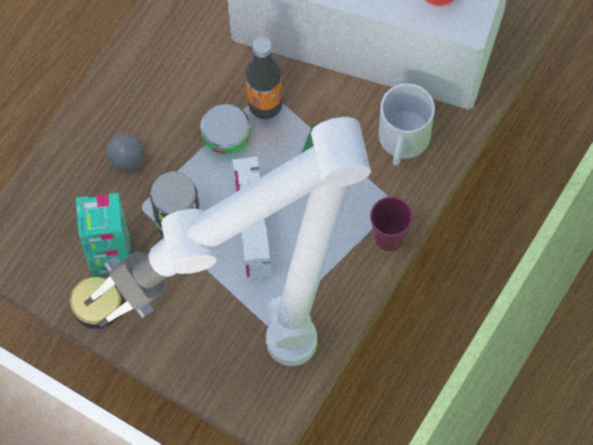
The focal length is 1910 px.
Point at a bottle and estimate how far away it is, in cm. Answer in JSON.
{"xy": [264, 81], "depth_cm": 321.7}
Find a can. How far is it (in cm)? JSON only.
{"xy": [96, 308], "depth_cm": 319.3}
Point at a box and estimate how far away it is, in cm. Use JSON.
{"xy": [256, 233], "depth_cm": 317.9}
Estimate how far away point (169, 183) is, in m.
3.17
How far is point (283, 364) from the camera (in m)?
3.19
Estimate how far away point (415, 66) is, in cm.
326.9
